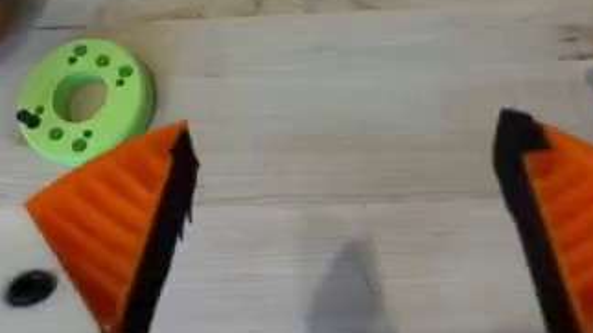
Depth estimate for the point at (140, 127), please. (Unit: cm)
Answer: 45.9 centimeters
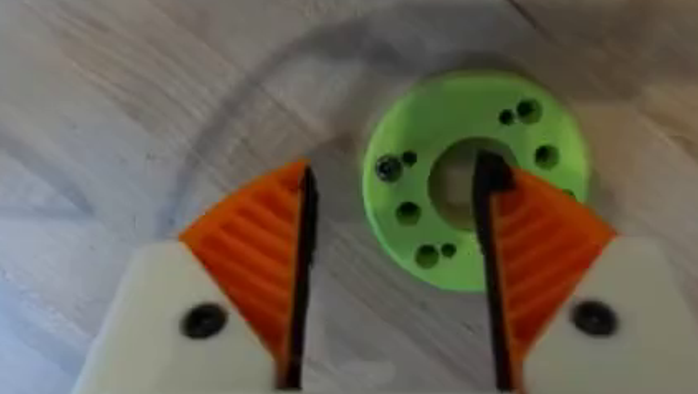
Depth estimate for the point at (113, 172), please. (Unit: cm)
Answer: 26.2 centimeters
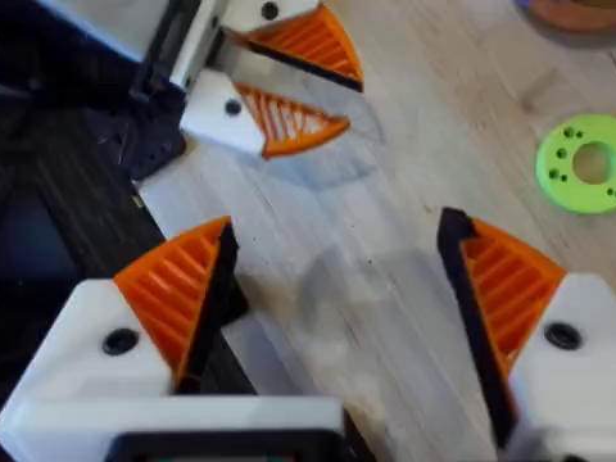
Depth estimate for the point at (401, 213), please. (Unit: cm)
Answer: 45.5 centimeters
